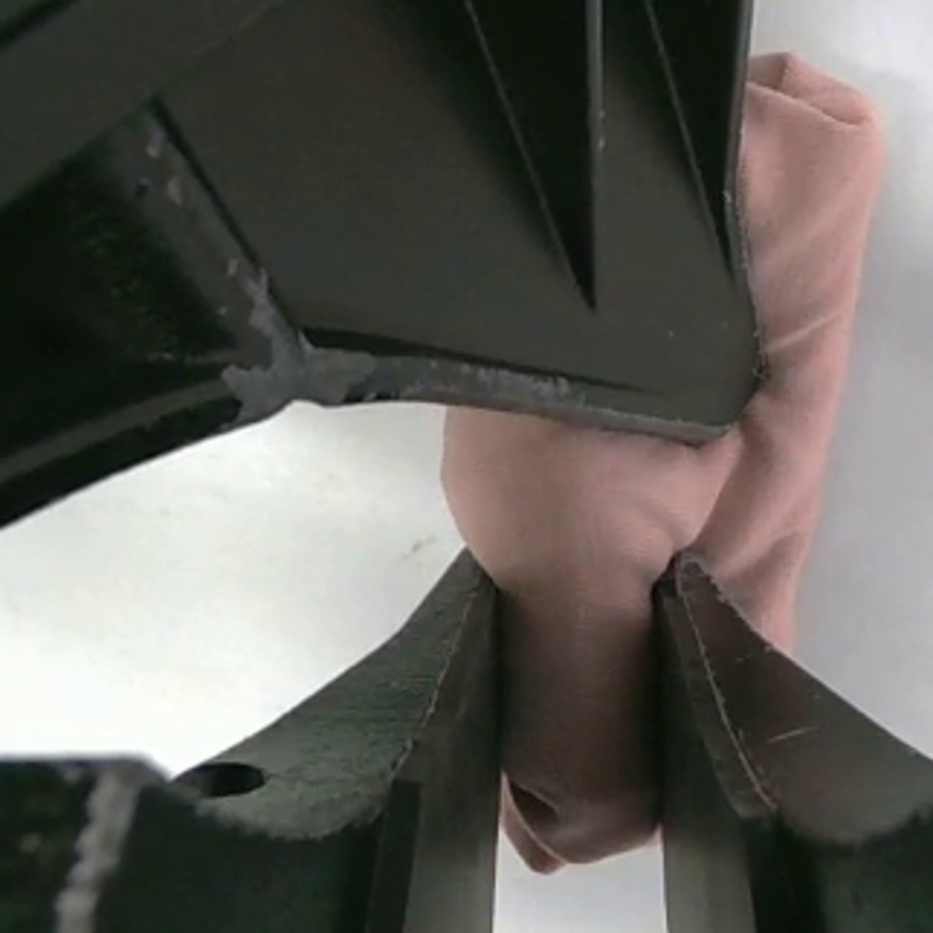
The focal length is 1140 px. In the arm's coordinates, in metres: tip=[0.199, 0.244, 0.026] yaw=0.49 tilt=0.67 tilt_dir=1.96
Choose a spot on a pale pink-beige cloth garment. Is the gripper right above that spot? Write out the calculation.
Pale pink-beige cloth garment: pixel (572, 514)
Spot straight below the gripper: (580, 569)
Error right in the image: about -0.002 m
Error up in the image: about 0.015 m
Image right, in the arm's axes = (cos(yaw), sin(yaw)) = (cos(0.49), sin(0.49)) = (0.882, 0.471)
Image up, in the arm's axes = (-sin(yaw), cos(yaw)) = (-0.471, 0.882)
Move = error right * image right + error up * image up = -0.002 * (0.882, 0.471) + 0.015 * (-0.471, 0.882) = (-0.009, 0.012) m
Target = tip + move = (0.199, 0.244) + (-0.009, 0.012) = (0.190, 0.256) m
Length of the move = sqrt((-0.009)^2 + 0.012^2) = 0.015 m
Lined up (within 0.02 m)? 0.015 < 0.02, so yes
